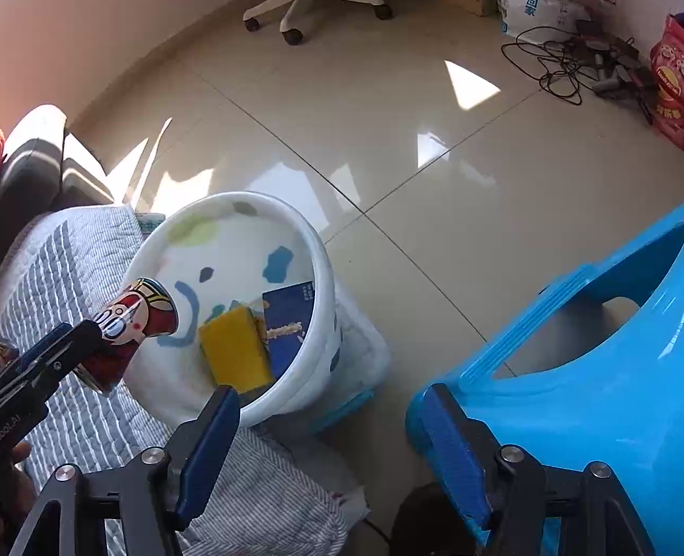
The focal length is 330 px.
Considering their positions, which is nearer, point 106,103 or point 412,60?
point 412,60

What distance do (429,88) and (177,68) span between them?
1.035 meters

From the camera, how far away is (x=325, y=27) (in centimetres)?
90.0

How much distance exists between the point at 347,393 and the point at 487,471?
0.298 meters

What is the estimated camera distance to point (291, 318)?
13.10 inches

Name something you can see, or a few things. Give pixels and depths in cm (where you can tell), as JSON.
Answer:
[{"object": "blue packet", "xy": [290, 322], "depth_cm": 33.1}, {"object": "yellow sponge", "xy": [234, 352], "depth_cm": 31.6}, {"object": "can", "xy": [138, 320], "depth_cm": 19.0}, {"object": "blue plastic stool", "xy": [624, 384]}]

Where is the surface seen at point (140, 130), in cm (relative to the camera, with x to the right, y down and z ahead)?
(-69.0, -53.3, 90.8)

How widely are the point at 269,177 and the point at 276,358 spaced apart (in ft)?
1.538

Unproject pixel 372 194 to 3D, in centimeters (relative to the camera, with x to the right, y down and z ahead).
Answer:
(5.7, -15.7, 59.9)

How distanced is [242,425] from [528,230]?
545 mm

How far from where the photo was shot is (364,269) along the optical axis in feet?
1.797

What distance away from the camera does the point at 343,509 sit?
0.803 feet

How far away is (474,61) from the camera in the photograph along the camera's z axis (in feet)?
2.313

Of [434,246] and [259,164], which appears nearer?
[434,246]

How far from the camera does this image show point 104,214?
1.222 feet

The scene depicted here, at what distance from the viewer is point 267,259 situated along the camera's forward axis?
33.9cm

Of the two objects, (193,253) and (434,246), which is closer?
(193,253)

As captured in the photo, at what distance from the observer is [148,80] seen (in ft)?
3.515
